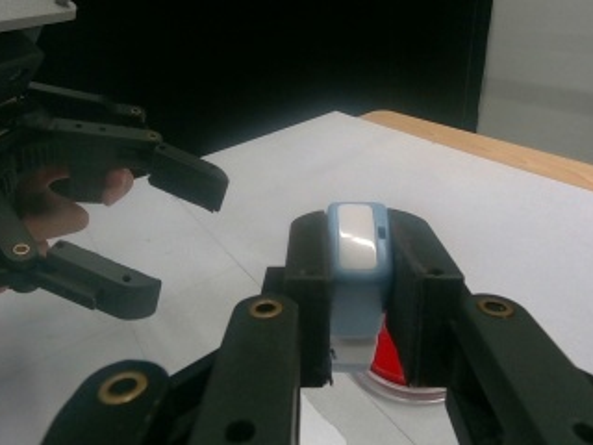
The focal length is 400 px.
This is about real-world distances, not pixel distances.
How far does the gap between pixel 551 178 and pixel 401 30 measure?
0.927 m

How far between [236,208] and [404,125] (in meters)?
0.319

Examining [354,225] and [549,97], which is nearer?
[354,225]

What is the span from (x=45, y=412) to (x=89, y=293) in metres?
0.146

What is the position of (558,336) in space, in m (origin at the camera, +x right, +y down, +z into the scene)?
(0.159, 0.069, 0.233)

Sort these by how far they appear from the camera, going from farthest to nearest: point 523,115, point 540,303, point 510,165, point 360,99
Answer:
point 523,115 → point 360,99 → point 510,165 → point 540,303

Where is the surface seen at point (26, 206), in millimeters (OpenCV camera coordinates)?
(-135, -8, 209)

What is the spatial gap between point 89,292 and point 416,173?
35.7 centimetres

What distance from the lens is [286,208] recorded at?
1.331 ft

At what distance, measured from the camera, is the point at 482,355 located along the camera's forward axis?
6.0 cm

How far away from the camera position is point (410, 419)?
20.5cm

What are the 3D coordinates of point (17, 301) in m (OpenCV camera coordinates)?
(-0.225, 0.064, 0.338)

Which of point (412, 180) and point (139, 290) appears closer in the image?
point (139, 290)

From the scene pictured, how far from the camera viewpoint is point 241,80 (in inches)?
33.99

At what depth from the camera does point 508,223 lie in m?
0.333

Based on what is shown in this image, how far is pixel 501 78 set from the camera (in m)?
1.569

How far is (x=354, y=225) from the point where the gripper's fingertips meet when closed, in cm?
1.9

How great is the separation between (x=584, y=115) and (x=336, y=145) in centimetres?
136.1

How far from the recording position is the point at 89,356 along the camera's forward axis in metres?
0.276

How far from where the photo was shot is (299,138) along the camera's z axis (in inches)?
22.13

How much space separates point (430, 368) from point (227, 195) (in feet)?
1.272

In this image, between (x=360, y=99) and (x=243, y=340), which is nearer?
(x=243, y=340)

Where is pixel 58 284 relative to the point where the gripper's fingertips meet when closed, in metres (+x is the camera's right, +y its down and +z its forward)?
(-0.101, 0.016, 0.037)

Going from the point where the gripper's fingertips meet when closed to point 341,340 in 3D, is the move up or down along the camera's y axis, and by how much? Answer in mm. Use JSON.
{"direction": "down", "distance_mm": 23}

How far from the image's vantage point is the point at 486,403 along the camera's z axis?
6.2cm

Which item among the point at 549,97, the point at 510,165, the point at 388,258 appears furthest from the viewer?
the point at 549,97

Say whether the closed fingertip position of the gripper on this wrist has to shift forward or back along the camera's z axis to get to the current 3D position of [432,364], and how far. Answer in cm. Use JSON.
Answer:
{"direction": "back", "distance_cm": 3.6}
